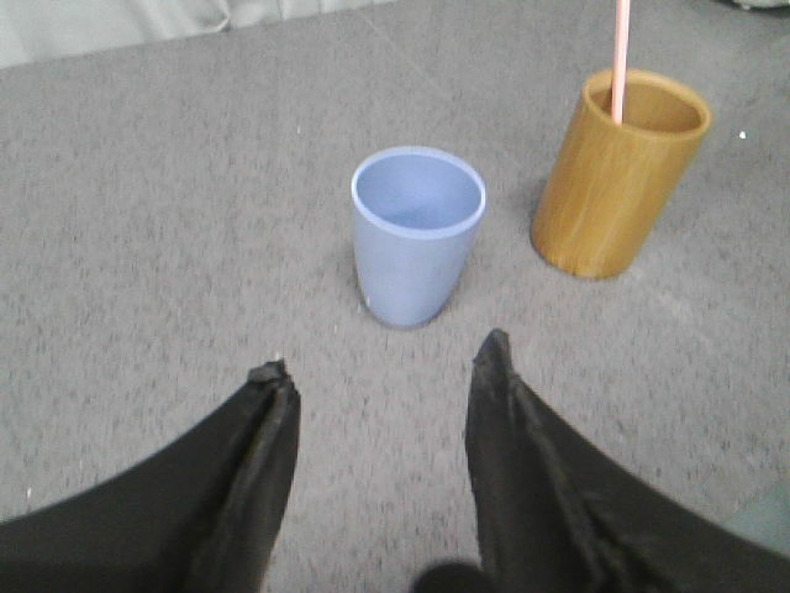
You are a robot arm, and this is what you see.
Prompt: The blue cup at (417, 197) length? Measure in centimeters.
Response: 11.5

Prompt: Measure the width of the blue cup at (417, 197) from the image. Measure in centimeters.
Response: 7.0

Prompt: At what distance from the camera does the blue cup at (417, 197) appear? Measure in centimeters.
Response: 39.7

